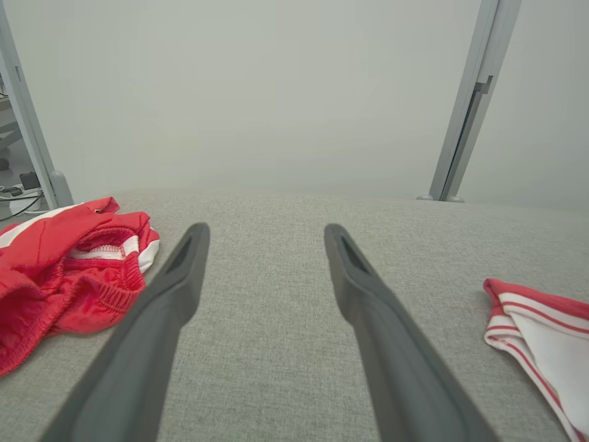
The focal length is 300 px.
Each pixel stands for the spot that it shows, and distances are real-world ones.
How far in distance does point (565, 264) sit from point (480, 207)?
0.13 metres

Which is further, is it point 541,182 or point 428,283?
point 541,182

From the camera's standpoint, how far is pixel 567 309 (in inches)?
8.91

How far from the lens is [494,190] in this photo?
69.4 cm

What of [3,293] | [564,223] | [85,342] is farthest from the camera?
[564,223]

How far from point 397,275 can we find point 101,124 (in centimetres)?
73.9

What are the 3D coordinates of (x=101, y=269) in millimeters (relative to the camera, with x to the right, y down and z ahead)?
(-169, 43, 252)

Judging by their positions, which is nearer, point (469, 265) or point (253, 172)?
point (469, 265)

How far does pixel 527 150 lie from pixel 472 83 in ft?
0.64

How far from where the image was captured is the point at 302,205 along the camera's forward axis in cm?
39.0

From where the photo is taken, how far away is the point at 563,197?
686 mm

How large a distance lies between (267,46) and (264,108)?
11.7 cm

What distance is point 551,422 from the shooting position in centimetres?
17.3

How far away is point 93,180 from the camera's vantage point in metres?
0.76

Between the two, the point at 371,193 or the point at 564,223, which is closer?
the point at 564,223

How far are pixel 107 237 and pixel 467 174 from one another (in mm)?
702

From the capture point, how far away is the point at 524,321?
0.702 ft

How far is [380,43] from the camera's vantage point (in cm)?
55.9

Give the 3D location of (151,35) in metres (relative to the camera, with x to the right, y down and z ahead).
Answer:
(-0.288, -0.376, 0.574)

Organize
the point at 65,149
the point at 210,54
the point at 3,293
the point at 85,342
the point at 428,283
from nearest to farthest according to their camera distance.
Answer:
the point at 3,293, the point at 85,342, the point at 428,283, the point at 210,54, the point at 65,149

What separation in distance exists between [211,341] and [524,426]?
0.630 feet

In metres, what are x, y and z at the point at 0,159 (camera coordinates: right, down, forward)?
(-1.374, -0.288, 1.274)

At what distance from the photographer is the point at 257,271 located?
0.880 feet
